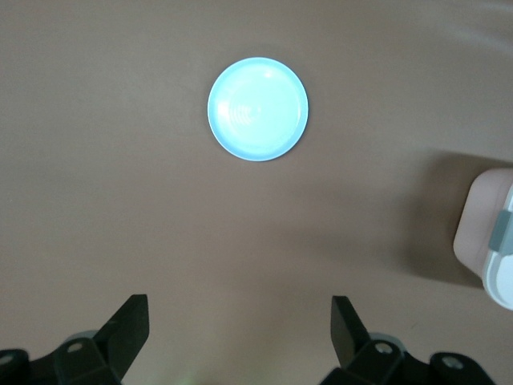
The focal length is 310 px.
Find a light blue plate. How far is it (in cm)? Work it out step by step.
Pixel: (257, 110)
Edge pixels: (257, 58), (257, 160)
Size in the image = 160 − 58 = 102 px
Actual size ≈ 18.5 cm
Depth = focal length × actual size / size in the image = 310 × 18.5 / 102 = 56.2 cm
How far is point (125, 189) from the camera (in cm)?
62.2
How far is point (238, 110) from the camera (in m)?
0.582
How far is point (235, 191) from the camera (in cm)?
61.5
